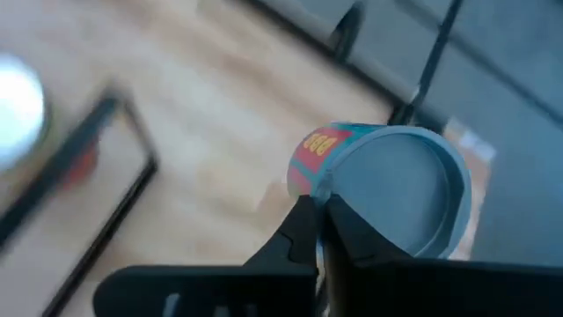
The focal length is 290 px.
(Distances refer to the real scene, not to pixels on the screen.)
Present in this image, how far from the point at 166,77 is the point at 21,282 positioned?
0.755 feet

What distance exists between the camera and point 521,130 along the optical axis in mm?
1697

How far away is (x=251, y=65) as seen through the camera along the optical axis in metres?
0.37

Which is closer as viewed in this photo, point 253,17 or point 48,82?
point 48,82

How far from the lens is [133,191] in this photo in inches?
11.55

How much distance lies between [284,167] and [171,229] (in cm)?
14.5

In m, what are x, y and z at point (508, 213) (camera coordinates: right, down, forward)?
(1.176, 0.279, 1.498)

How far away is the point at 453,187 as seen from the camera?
13.2 centimetres

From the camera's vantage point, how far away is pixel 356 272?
0.197 feet

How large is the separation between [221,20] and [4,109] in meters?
0.28

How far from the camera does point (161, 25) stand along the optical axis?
34.3cm

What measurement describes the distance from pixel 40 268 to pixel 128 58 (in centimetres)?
22.4

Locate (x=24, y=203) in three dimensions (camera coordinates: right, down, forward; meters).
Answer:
(-0.117, 0.019, 0.126)

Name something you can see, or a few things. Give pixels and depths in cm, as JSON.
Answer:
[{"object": "red-labelled can", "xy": [388, 190], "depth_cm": 12.8}]

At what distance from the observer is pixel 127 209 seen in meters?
0.29

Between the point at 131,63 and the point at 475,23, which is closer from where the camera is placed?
the point at 131,63

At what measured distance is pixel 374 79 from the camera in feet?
1.34

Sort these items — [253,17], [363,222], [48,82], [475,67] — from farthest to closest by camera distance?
[475,67], [253,17], [48,82], [363,222]
